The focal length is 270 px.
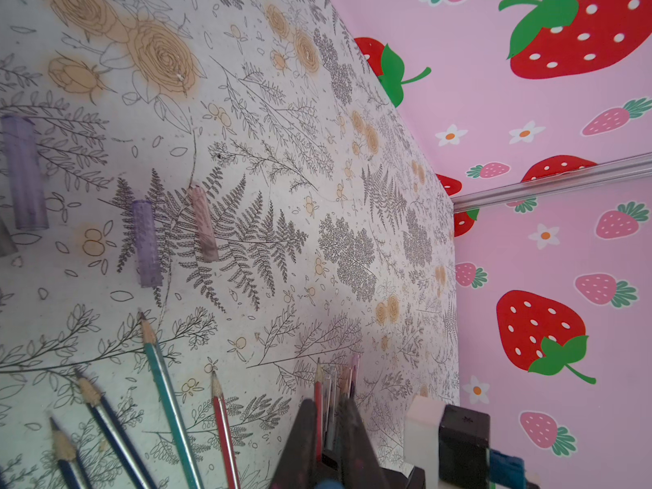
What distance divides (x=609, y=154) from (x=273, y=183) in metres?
0.75

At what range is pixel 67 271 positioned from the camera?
131 mm

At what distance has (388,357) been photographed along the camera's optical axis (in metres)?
0.37

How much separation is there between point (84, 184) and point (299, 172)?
165 millimetres

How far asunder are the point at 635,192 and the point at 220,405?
86.6cm

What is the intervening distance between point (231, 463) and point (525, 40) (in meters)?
0.59

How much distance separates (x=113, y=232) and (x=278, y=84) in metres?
0.19

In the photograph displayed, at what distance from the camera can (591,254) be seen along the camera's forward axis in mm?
595

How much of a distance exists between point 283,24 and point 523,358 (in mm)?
747

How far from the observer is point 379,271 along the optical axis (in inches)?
14.71

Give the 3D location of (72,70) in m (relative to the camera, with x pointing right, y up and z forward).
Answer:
(-0.128, 0.083, 0.143)

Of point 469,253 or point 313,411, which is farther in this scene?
point 469,253

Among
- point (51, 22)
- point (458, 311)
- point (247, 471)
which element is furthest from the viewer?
point (458, 311)

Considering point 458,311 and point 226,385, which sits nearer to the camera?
point 226,385

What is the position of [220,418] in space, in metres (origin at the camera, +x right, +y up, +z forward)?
(-0.069, -0.107, 0.177)

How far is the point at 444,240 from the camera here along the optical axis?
2.127 ft

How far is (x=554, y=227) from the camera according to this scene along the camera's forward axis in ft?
2.14

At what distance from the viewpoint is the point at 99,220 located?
0.14m

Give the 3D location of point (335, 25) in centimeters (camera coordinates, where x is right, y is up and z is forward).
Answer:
(1.3, 26.0, 35.6)

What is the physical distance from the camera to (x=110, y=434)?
131 millimetres

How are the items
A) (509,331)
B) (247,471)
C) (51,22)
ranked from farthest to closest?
(509,331) → (247,471) → (51,22)

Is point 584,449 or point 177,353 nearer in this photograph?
point 177,353

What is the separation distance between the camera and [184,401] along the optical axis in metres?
0.16
